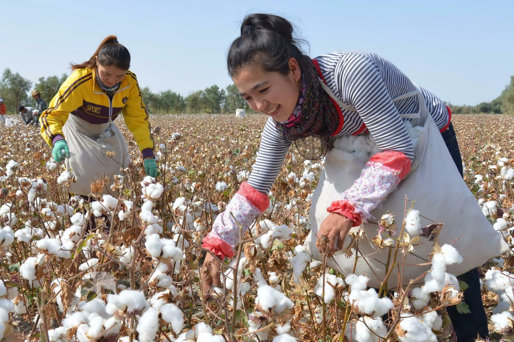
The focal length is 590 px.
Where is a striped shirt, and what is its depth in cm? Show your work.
Position in the image: (369, 107)
Edge pixels: (248, 181), (412, 84)
Span in the image = sqrt((412 - 248)**2 + (181 - 84)**2) = 191 px
Real span ~ 62.2 cm
Distance from the camera = focal length * real span / span in the image = 590 * 62.2 / 191 = 192.1 cm
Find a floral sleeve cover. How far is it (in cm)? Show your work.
Position in the image: (372, 185)
Edge pixels: (343, 214), (404, 154)
Span in the image = sqrt((404 - 343)**2 + (214 - 154)**2) = 86 px
Real span ~ 26.0 cm
Distance from the camera = focal length * real span / span in the image = 590 * 26.0 / 86 = 178.4 cm
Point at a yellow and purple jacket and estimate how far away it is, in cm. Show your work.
Position in the image: (97, 107)
Edge pixels: (50, 102), (147, 114)
Span in the image = sqrt((147 - 50)**2 + (114 - 102)**2) = 98 px
Real span ~ 51.7 cm
Distance from the camera = focal length * real span / span in the image = 590 * 51.7 / 98 = 311.3 cm
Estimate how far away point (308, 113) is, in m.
1.959
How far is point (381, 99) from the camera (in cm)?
186.3
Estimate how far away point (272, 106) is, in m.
1.933
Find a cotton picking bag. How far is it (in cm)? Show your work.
Position in the image: (429, 200)
Edge pixels: (313, 196), (506, 243)
Span in the image = sqrt((506 - 313)**2 + (243 - 196)**2) = 199 px
Real span ~ 63.4 cm
Distance from the camera = focal length * real span / span in the image = 590 * 63.4 / 199 = 188.0 cm
